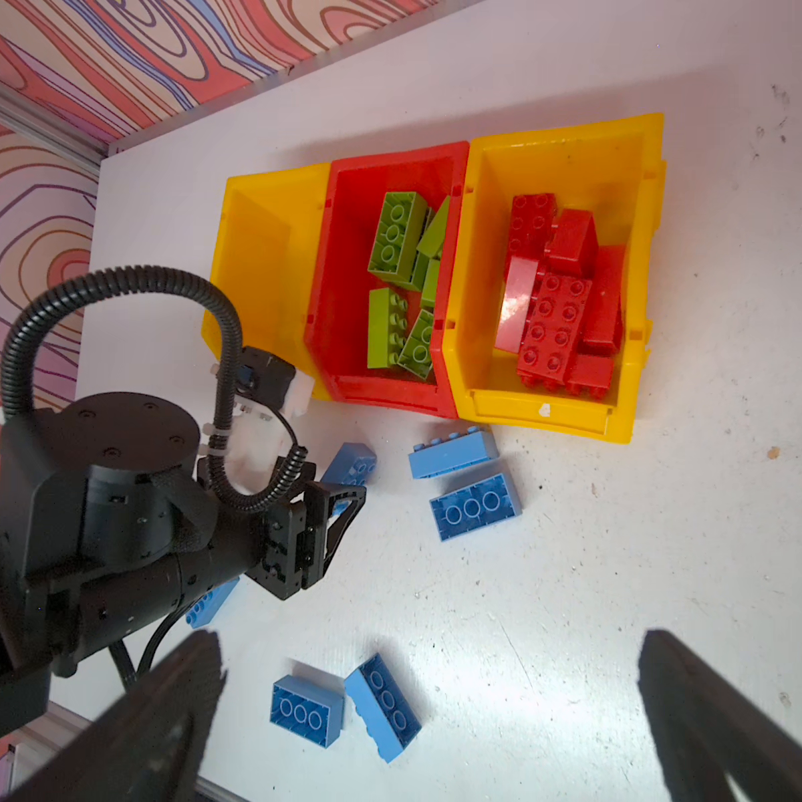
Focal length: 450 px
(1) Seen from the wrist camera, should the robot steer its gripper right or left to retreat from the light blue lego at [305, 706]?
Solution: right
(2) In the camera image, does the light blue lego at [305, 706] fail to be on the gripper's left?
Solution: no
